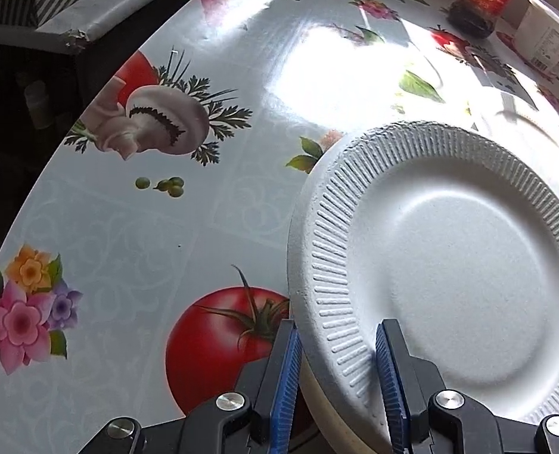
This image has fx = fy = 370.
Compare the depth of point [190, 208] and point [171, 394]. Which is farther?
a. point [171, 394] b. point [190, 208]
b
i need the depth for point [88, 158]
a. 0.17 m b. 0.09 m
a
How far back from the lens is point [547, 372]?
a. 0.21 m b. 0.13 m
b
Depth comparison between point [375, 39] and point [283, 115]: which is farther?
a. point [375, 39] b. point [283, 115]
a
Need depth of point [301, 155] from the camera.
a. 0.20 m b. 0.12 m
a
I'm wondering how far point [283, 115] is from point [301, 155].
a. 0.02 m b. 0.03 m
b
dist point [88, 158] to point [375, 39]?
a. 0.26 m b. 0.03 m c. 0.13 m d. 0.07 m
a
